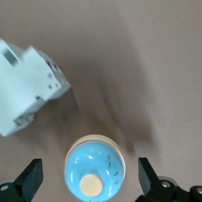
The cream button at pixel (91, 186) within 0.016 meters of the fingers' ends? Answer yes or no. No
